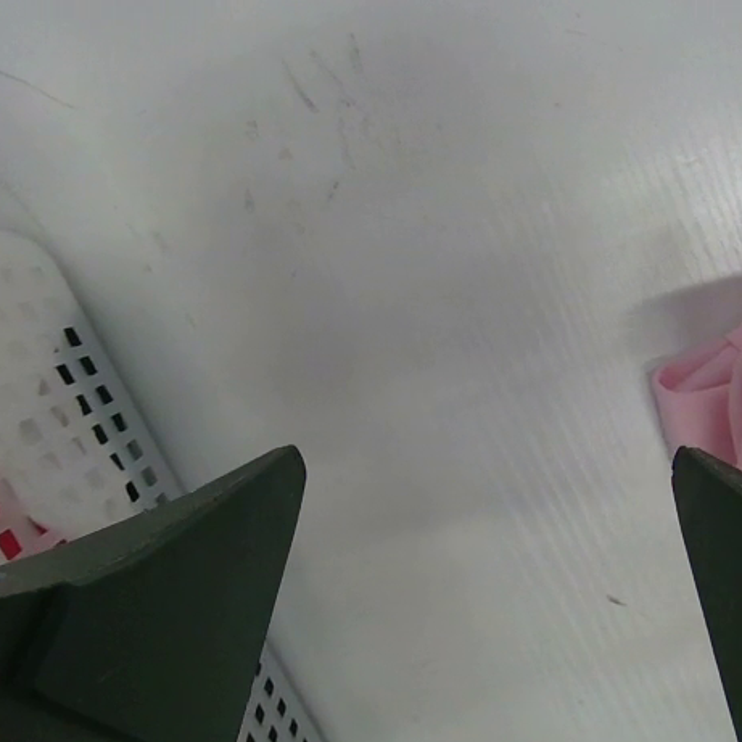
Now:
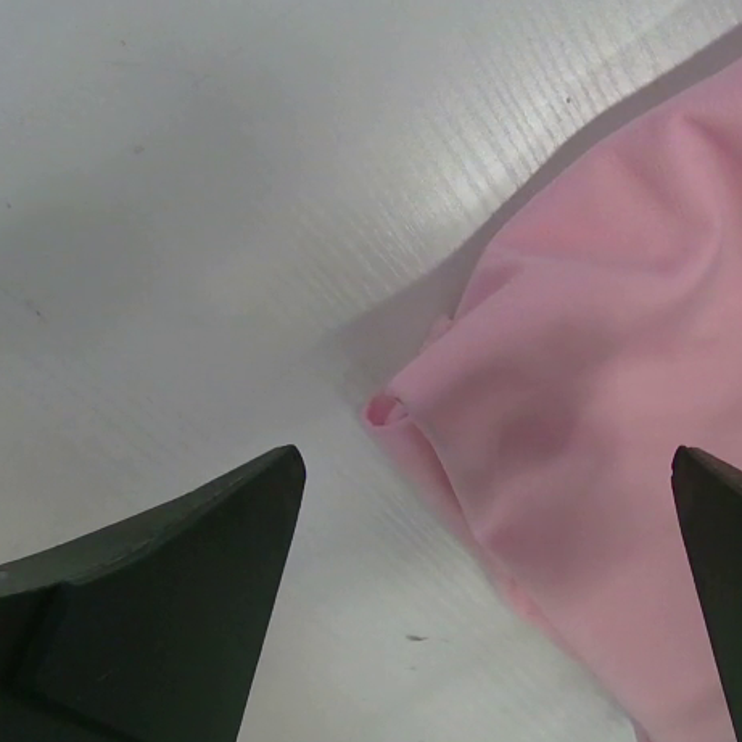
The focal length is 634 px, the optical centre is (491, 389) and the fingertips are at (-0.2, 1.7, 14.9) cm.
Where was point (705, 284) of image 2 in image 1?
out of view
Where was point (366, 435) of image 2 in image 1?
[649, 394]
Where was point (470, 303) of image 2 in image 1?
out of view
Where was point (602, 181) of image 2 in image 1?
out of view
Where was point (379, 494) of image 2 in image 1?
[637, 453]
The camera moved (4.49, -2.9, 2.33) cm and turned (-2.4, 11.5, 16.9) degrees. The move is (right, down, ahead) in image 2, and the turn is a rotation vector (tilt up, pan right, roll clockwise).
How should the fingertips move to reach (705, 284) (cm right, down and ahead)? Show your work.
In image 1: out of view, so can't triangulate
Estimated depth ≈ 16.3 cm
Right of the camera = (x − centre x) × depth ÷ focal length = (705 − 491) × 16.3 ÷ 634 = 5.5 cm
Down from the camera = (y − centre y) × depth ÷ focal length = (284 − 389) × 16.3 ÷ 634 = -2.7 cm
Offset = (right, down, depth) − fingertips = (5.5, -2.7, 16.3) − (-0.2, 1.7, 14.9) = (5.7, -4.4, 1.4) cm
Between the fingers? no
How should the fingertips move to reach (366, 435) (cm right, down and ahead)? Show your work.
In image 1: (649, 394)
Lens distortion: small
Without the rotation = (649, 394) rotated by (2.4, -11.5, -16.9) degrees = (512, 341)
Parallax in x = 512 − 366 = 146 px
Pixels from centre = 512 − 491 = 21 px
Depth = (focal length × move right − pixels from centre × move ahead) ÷ parallax = (634 × 4.49 − 21 × 2.33) ÷ 146 = (2846.66 − 48.93) ÷ 146 = 2797.73 ÷ 146 = 19.2 cm
Right of the camera = (x − centre x) × depth ÷ focal length = (366 − 491) × 19.2 ÷ 634 = -3.8 cm
Down from the camera = (y − centre y) × depth ÷ focal length = (435 − 389) × 19.2 ÷ 634 = 1.4 cm
Offset = (right, down, depth) − fingertips = (-3.8, 1.4, 19.2) − (-0.2, 1.7, 14.9) = (-3.6, -0.3, 4.3) cm
Between the fingers? no
